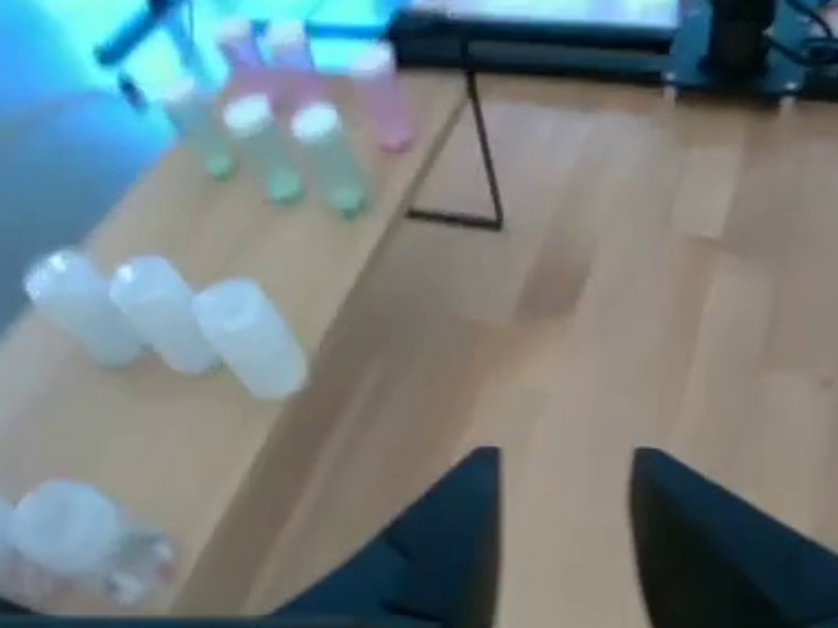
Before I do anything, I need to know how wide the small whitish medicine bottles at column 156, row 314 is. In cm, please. 3.2 cm
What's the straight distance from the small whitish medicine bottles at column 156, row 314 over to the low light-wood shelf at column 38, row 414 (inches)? 4.2 in
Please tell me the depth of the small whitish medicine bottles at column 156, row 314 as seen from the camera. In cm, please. 33.4 cm
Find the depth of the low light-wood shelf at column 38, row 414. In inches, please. 14.8 in
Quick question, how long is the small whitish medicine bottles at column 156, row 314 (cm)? 6.5 cm
